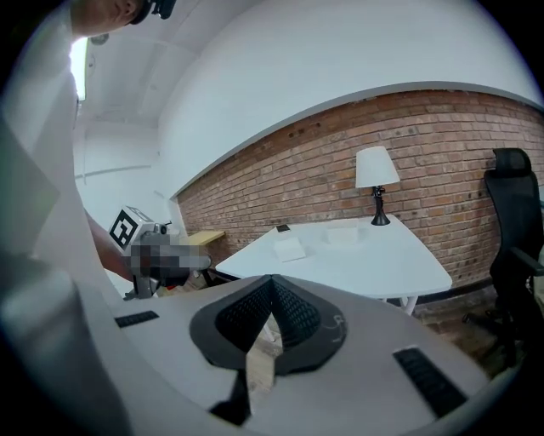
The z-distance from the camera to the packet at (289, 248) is 460 mm.
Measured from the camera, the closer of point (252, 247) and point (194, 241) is point (252, 247).
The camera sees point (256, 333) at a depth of 77 mm.
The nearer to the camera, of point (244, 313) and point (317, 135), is point (244, 313).
